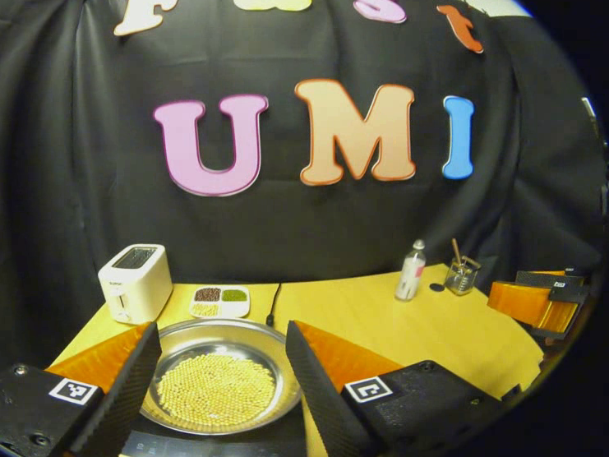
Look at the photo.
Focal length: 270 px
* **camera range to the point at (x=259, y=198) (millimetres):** 676
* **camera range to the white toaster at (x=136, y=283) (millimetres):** 465
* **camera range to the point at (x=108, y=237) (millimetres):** 633
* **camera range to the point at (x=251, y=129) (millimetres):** 596
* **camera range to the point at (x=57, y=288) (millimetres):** 492
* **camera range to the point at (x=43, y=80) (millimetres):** 323
